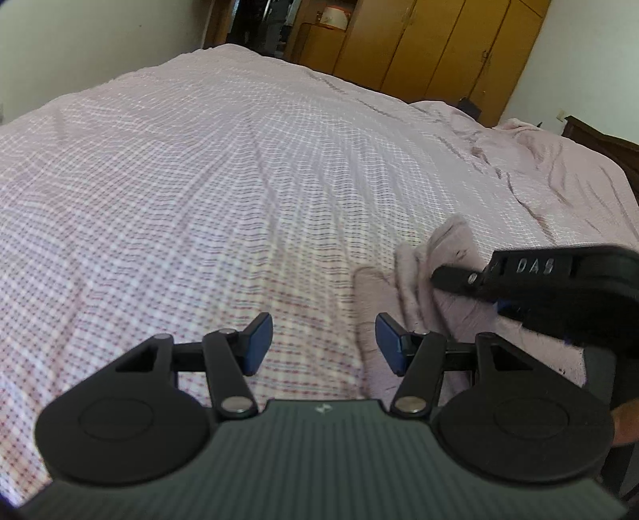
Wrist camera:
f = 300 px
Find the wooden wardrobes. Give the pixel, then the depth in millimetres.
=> (x=439, y=45), 2072 mm
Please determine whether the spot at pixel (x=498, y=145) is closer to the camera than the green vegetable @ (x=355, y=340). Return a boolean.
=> I can't see the green vegetable here.
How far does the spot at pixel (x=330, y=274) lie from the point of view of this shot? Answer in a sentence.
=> That's 248 mm.
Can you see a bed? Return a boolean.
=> True
